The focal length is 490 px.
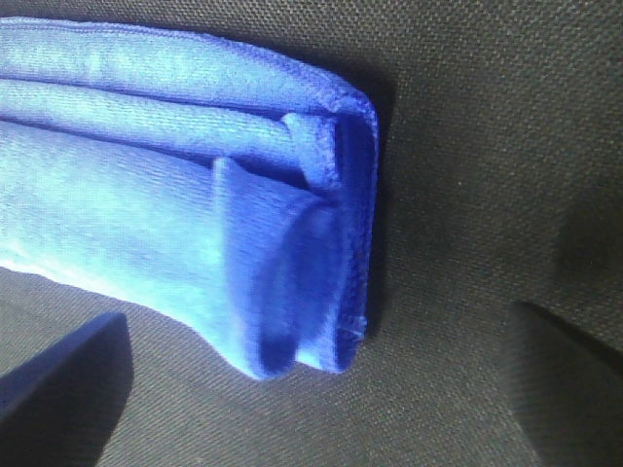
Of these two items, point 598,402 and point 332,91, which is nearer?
point 598,402

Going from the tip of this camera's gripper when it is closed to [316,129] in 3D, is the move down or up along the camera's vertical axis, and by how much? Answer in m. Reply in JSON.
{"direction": "up", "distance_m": 0.057}

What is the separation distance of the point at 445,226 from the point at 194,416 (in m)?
0.143

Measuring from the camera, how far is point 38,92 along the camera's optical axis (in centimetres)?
19.9

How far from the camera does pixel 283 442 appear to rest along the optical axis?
20.1 cm

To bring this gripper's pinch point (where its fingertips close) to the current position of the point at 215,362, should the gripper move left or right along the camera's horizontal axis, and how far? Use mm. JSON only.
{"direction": "left", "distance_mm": 41}

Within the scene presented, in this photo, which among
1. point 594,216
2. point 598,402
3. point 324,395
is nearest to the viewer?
point 598,402

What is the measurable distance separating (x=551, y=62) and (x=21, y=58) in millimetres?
200

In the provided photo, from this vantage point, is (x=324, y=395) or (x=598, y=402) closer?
(x=598, y=402)

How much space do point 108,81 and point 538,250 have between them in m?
0.164

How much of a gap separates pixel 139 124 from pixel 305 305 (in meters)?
0.091

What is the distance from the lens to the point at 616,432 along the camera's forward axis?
8.0 cm

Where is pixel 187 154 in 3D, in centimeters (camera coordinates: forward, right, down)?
(17.2, -4.4, -2.2)

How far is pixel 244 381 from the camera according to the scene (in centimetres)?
20.3

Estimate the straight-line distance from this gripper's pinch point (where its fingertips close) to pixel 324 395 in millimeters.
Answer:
78

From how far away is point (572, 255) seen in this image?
5.64 inches

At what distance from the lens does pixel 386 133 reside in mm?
158

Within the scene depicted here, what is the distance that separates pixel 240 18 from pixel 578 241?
12.9cm

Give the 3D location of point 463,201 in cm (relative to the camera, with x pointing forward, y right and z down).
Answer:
(15.3, 4.8, -0.5)

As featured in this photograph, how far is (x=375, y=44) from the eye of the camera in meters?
0.153

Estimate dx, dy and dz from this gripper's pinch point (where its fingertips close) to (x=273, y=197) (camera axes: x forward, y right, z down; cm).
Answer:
(2.6, -1.2, -3.7)

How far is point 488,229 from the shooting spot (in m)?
0.152

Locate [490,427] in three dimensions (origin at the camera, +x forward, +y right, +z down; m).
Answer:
(0.165, 0.060, 0.071)

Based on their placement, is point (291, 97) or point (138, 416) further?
point (138, 416)

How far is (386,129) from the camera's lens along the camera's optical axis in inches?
6.19

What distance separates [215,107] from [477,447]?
0.147 metres

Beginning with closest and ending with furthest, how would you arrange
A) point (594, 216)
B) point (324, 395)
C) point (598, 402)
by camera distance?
point (598, 402) → point (594, 216) → point (324, 395)
